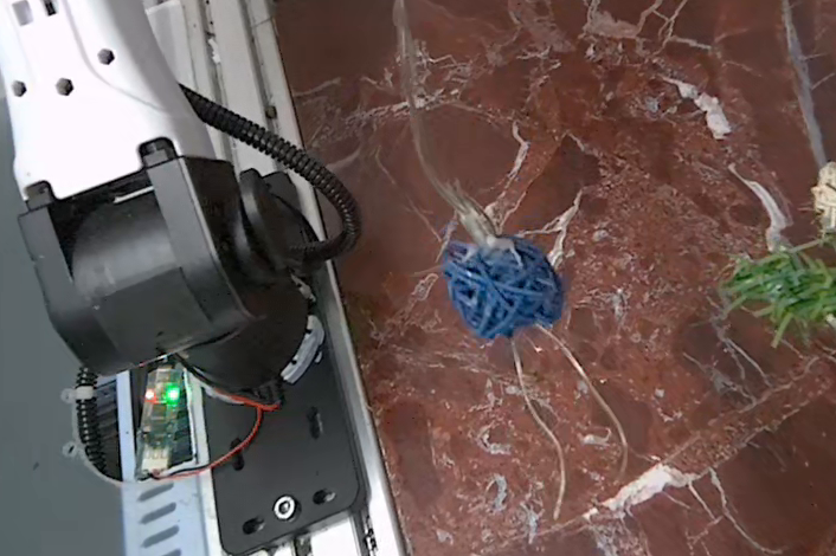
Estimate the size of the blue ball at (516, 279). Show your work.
Actual span ≈ 5.8 cm
Edge pixels: (450, 297), (556, 269)
Span in pixels = √((556 − 450)² + (297 − 269)²) = 110 px
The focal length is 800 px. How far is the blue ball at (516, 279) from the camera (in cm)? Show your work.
Distance from the camera = focal length × actual span ÷ span in pixels = 800 × 5.8 ÷ 110 = 42.2 cm
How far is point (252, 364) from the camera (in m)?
0.388
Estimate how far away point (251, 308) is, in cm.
32.0
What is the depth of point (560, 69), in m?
0.506
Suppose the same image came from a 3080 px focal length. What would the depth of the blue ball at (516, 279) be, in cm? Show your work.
Distance from the camera = focal length × actual span ÷ span in pixels = 3080 × 5.8 ÷ 110 = 162.4 cm
